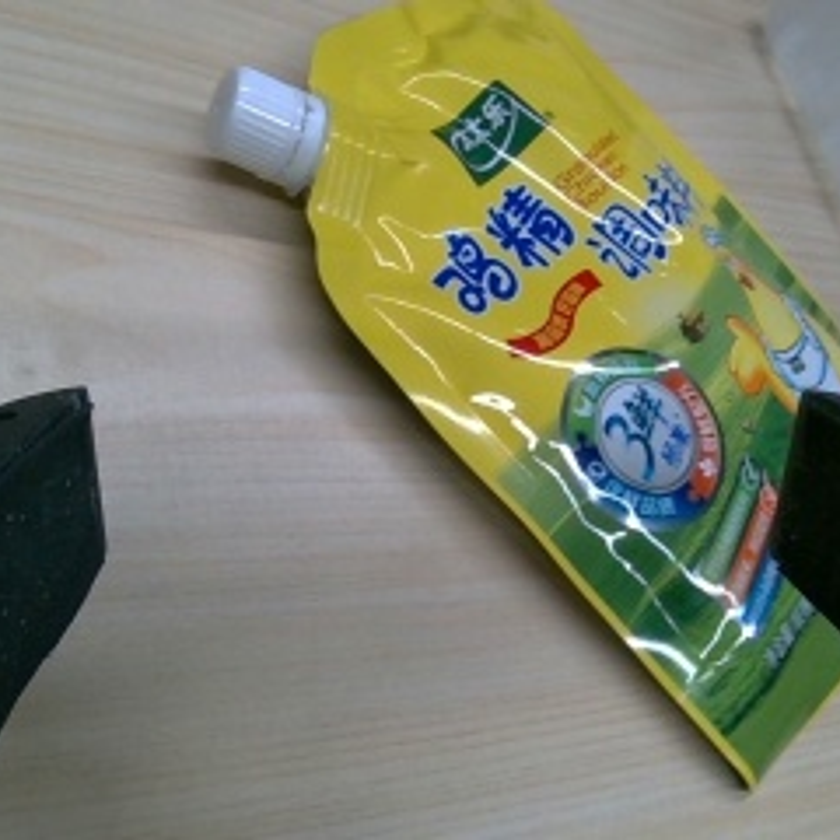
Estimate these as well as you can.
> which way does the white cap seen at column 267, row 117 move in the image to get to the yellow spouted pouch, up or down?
down
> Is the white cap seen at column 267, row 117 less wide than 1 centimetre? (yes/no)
no
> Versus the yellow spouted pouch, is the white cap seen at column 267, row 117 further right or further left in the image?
left
